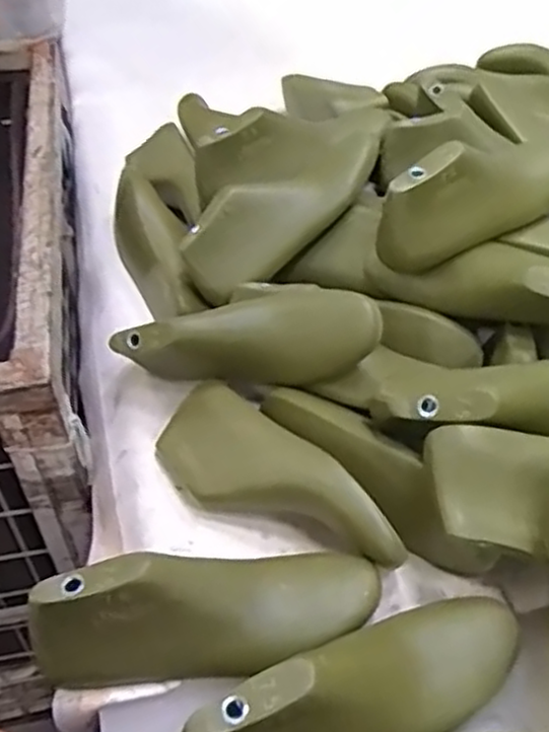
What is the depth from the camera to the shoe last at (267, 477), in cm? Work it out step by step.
Edge pixels: (176, 410), (401, 564)
Real size parallel to the image plane: about 22.3 cm
Size in the image = sqrt((401 - 176)^2 + (564 - 410)^2) = 273 px
Focal length: about 750 px
Depth = focal length * real size / size in the image = 750 * 22.3 / 273 = 61.3 cm
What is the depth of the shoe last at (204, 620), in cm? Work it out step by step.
Edge pixels: (28, 627), (380, 598)
Real size parallel to the image plane: about 24.7 cm
Size in the image = sqrt((380 - 28)^2 + (627 - 598)^2) = 353 px
Depth = focal length * real size / size in the image = 750 * 24.7 / 353 = 52.5 cm
